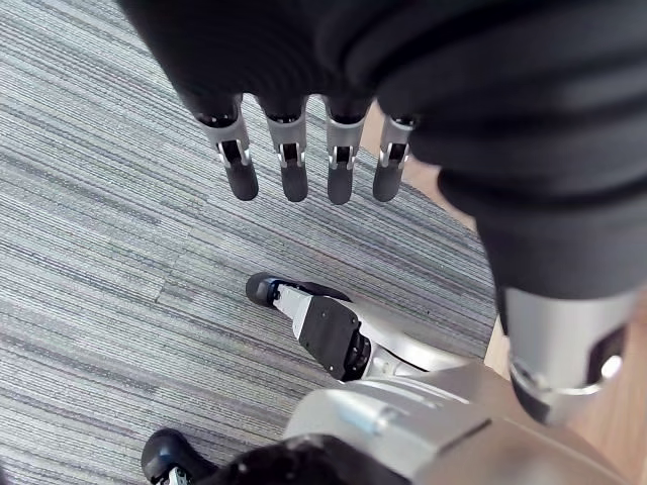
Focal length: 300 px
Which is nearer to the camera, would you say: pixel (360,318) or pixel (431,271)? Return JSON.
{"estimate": "pixel (360,318)"}

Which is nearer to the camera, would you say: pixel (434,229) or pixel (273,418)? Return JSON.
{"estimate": "pixel (273,418)"}

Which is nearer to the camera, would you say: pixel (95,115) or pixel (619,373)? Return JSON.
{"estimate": "pixel (95,115)"}

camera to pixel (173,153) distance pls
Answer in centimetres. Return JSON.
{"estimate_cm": 51.7}

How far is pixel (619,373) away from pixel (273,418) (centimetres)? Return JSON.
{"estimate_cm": 64.7}

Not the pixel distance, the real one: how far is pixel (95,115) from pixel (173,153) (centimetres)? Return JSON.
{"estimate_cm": 12.8}

